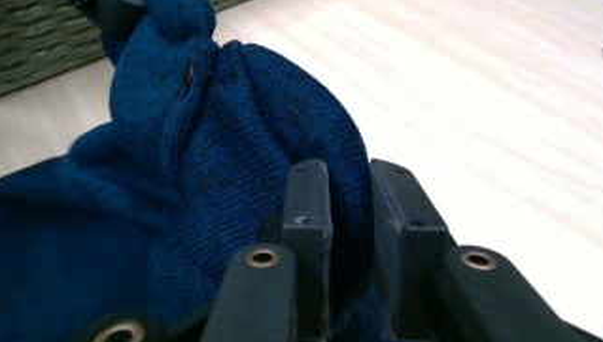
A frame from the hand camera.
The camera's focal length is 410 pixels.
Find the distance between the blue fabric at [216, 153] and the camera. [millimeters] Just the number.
103
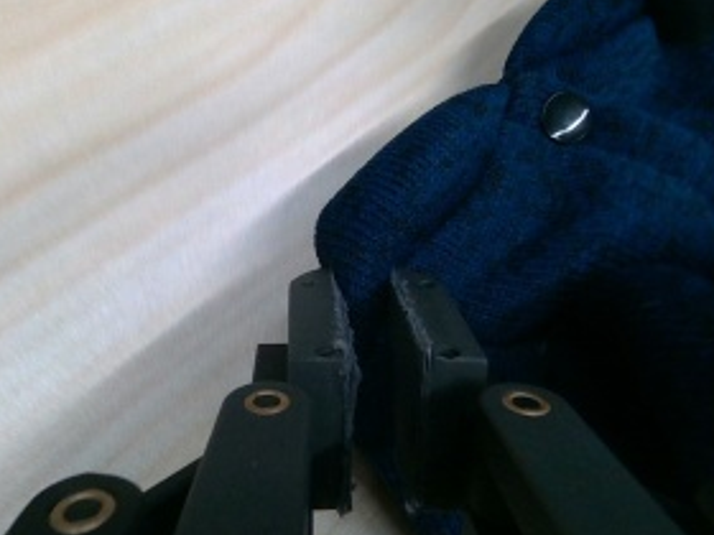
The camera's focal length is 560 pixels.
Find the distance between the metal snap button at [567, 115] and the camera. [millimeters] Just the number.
133
